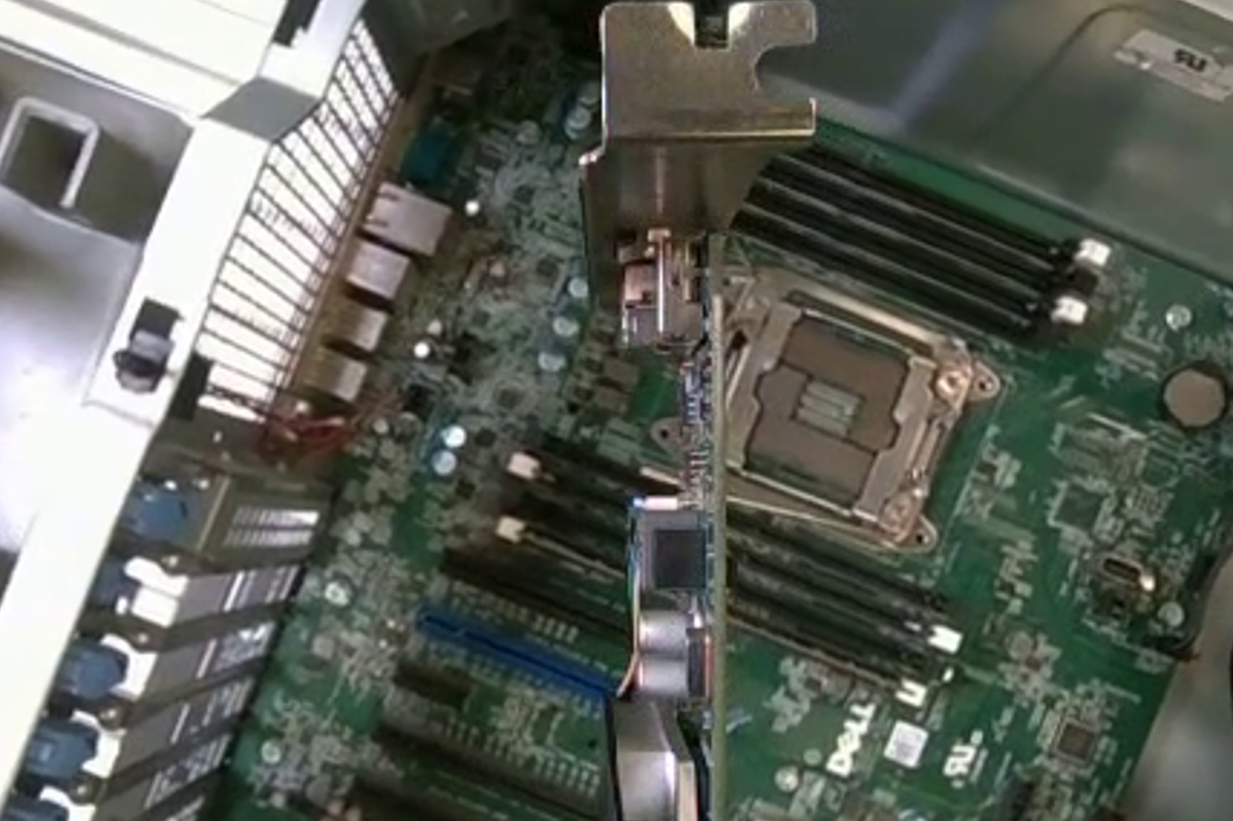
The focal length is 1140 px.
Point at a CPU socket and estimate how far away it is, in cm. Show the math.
Location: (851, 396)
Endpoints: (810, 501), (880, 309)
Size in pixels = sqrt((880 - 810)**2 + (501 - 309)**2) = 204 px
True size ~ 6.9 cm
Depth = focal length * true size / size in pixels = 1140 * 6.9 / 204 = 38.6 cm
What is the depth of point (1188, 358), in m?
0.381
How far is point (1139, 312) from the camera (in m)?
0.381
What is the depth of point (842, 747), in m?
0.382
